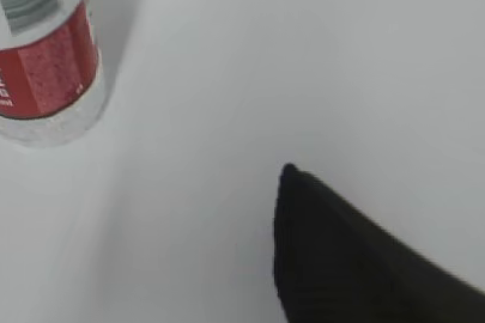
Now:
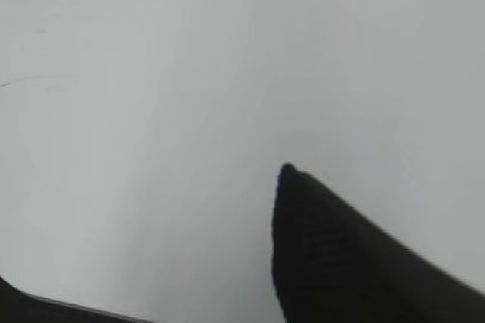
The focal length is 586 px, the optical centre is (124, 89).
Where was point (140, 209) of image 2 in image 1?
out of view
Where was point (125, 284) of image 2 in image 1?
out of view
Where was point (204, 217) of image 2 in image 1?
out of view
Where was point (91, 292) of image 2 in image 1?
out of view
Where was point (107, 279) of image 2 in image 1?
out of view
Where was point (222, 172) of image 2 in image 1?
out of view
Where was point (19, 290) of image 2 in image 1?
out of view
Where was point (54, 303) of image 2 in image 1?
out of view
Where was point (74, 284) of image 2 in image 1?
out of view
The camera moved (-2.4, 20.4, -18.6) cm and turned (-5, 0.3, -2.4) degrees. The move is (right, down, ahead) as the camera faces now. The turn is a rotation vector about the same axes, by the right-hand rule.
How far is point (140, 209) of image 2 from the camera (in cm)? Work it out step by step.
Same point in image 1: out of view, so can't triangulate
Depth: about 33.2 cm
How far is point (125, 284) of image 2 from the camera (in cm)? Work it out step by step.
Same point in image 1: out of view, so can't triangulate
Depth: about 31.3 cm
